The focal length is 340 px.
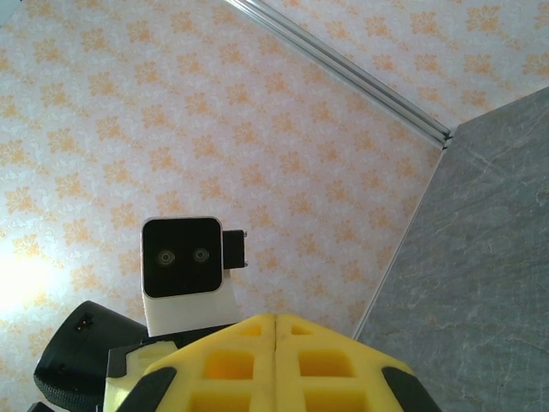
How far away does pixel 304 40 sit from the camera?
77.7cm

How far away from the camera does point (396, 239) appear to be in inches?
31.57

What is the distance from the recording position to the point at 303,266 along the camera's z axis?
754 mm

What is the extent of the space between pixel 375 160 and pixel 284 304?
39.9 centimetres

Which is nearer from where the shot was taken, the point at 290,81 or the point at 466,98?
the point at 466,98

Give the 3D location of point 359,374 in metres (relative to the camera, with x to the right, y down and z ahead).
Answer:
(0.015, 0.032, 0.062)

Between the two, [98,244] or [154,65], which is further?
[154,65]

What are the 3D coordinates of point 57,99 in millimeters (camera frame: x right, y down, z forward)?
(-455, -212, 684)

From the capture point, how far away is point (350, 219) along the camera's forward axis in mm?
784

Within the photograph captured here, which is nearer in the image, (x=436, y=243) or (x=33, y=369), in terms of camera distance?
(x=436, y=243)

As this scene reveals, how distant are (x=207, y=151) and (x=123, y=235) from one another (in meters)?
0.247

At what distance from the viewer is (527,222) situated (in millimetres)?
443

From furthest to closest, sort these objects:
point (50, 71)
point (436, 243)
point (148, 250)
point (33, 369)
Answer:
point (50, 71) → point (33, 369) → point (436, 243) → point (148, 250)

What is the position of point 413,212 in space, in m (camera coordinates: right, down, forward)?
(0.299, 0.020, 0.740)

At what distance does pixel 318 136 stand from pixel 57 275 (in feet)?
2.046

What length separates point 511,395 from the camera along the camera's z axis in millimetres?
348

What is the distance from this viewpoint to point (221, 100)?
749mm

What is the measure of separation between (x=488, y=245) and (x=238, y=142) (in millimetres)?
515

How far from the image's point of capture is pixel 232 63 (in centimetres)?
76.1

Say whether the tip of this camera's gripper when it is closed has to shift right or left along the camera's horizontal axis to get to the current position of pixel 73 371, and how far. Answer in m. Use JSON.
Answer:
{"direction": "left", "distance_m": 0.127}

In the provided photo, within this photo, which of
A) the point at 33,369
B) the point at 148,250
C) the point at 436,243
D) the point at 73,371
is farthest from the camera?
the point at 33,369

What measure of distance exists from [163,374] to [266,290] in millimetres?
692

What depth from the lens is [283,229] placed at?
0.752 m

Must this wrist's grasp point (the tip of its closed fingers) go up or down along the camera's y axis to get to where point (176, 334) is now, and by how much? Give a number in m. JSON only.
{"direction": "down", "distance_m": 0.032}

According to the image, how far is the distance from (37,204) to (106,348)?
0.588 meters

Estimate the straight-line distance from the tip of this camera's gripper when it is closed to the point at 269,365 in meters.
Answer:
0.029

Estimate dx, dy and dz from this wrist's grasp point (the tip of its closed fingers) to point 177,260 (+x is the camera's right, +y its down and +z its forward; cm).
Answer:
(-5.4, -0.5, 8.6)
